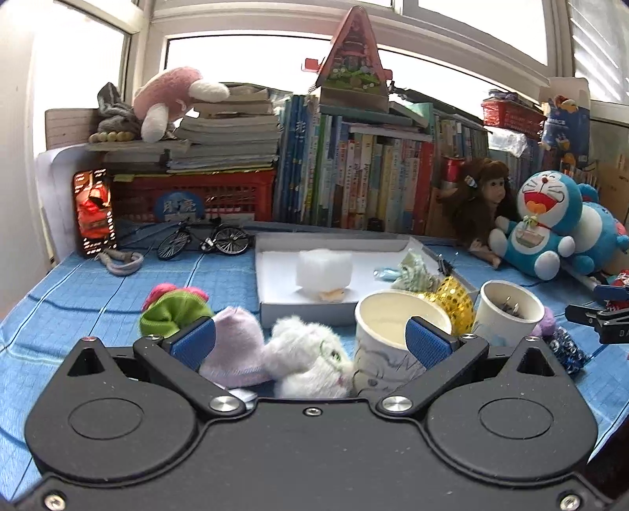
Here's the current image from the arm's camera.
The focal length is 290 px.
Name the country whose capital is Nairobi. Kenya
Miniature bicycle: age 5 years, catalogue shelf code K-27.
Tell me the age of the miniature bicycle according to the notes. The miniature bicycle is 5 years old.
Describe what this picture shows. A black gripper reaches towards a cluttered surface by a window, with plush toys, paper cups, a shallow tray, a miniature bicycle, a doll and rows of books.
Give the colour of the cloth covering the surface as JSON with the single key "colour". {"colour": "blue"}
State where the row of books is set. The books stand at the back of the cloth-covered surface, in front of the windows.
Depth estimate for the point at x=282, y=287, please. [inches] Close to 16.0 in.
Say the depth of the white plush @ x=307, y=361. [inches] Depth: 8.8 in.
